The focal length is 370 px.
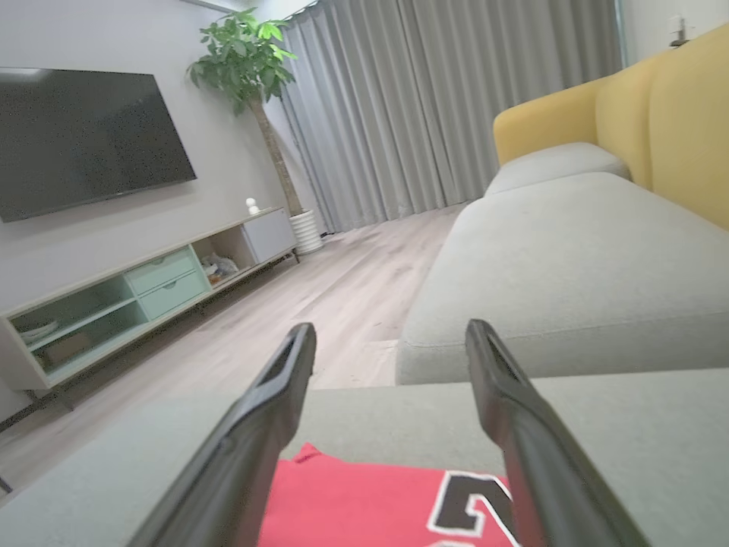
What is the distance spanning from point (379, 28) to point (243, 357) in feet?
10.261

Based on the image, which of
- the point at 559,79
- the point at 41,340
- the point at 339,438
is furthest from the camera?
the point at 559,79

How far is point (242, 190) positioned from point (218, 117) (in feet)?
1.960

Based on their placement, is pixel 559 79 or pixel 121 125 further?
pixel 559 79

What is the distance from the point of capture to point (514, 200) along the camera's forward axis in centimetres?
113.7

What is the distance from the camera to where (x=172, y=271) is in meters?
2.224

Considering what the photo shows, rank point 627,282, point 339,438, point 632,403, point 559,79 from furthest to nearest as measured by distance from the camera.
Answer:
point 559,79, point 627,282, point 339,438, point 632,403

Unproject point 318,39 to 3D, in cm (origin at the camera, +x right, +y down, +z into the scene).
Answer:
(-42.1, -216.4, 366.0)

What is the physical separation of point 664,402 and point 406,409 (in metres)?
0.216

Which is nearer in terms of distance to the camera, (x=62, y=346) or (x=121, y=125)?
(x=62, y=346)

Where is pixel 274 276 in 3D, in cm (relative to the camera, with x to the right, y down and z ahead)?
(-72.0, 3.3, 307.3)

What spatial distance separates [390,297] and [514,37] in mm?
2574

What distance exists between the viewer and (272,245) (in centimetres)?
299.8

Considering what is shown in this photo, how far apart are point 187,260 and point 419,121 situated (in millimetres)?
2383

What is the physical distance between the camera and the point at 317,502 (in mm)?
224

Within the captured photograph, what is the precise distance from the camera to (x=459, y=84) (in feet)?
10.822

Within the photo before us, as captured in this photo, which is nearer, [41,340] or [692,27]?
[692,27]

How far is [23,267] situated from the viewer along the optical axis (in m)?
1.890

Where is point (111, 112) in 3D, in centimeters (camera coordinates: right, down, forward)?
(-151.7, -96.5, 237.5)

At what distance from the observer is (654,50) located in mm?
1984

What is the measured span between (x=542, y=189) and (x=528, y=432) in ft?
4.193

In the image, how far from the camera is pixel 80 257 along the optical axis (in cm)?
213.0

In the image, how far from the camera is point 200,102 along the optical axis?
307.9 cm
